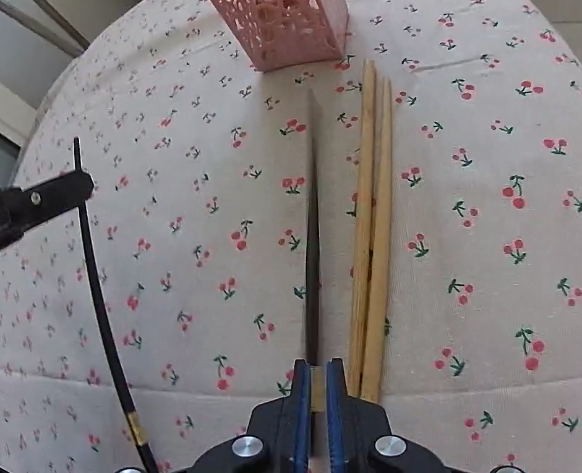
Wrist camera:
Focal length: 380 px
Prompt: From where the camera is, is point (372,206) the more distant one compared to point (527,252)? True or false?
Response: True

Prompt: Tell me the distance between point (544,326) and point (527,252). Answer in a sentence.
Response: Between point (544,326) and point (527,252), the distance is 35 mm.

Prompt: Which has more distance from the camera: point (362,114) or point (544,326)? Answer in a sentence.
Response: Between point (544,326) and point (362,114), the one lying at greater depth is point (362,114).

Prompt: Looking at this photo, what's the depth of point (428,224)? Answer in a sentence.
Response: Looking through the camera, point (428,224) is about 177 mm away.

